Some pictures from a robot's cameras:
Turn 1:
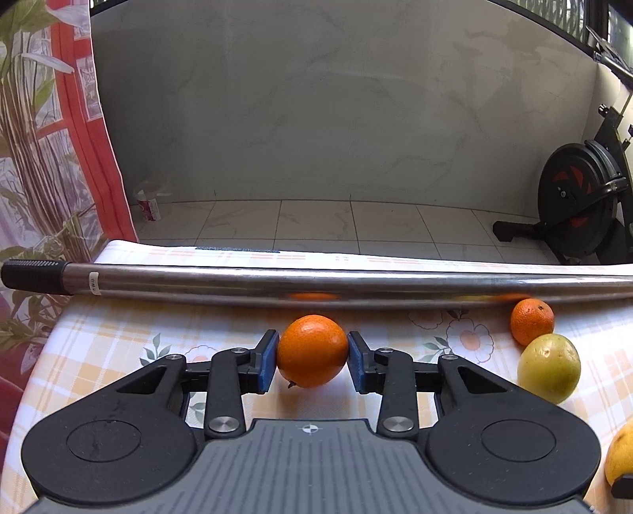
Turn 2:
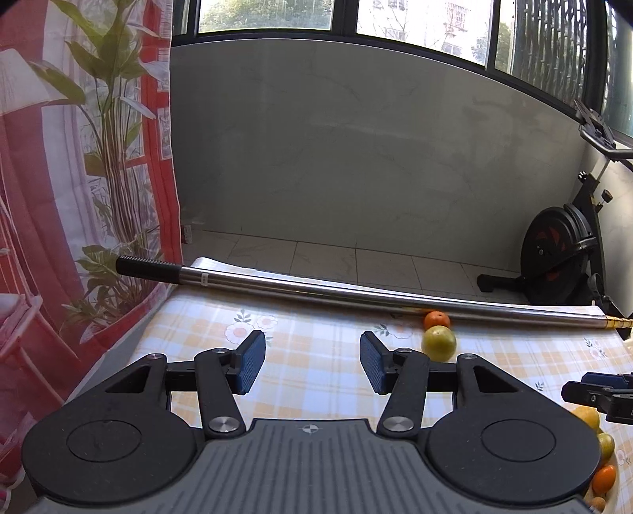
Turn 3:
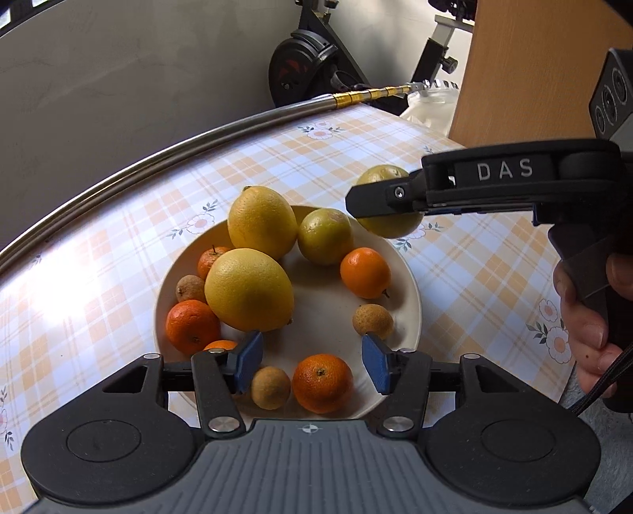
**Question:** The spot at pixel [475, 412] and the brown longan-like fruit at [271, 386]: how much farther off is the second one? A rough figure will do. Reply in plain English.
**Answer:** Around 0.10 m, I think.

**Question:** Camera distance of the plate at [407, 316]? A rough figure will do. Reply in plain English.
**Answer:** 0.20 m or so.

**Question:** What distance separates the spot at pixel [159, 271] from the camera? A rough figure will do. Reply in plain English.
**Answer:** About 0.26 m.

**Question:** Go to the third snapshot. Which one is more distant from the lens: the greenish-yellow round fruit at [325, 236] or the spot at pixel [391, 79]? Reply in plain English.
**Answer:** Probably the spot at pixel [391, 79].

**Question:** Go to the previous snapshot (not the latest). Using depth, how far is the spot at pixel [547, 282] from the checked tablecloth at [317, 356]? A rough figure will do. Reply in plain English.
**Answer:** The distance is about 1.28 m.

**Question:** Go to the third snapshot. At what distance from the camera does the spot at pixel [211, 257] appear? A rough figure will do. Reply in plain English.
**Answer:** Looks like 0.22 m.

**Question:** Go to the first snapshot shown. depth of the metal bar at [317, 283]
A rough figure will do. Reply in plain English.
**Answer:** Maybe 0.19 m.

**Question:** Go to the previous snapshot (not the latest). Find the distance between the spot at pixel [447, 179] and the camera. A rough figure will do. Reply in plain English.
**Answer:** I'd estimate 1.25 m.

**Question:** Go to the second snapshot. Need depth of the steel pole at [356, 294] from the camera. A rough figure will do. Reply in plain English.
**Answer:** About 0.41 m from the camera.

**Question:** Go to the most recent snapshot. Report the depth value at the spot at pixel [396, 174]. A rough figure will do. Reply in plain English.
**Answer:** 0.16 m from the camera.

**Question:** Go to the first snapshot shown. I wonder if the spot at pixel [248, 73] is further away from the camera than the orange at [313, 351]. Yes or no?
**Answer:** yes

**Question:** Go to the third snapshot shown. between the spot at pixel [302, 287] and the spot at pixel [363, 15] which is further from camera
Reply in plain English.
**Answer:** That's the spot at pixel [363, 15].

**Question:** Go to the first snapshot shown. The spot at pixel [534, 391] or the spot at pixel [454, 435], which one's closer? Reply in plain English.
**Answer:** The spot at pixel [454, 435], I think.

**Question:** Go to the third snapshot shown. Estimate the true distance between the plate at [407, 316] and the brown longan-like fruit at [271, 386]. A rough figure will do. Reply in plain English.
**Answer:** Straight line: 0.11 m.

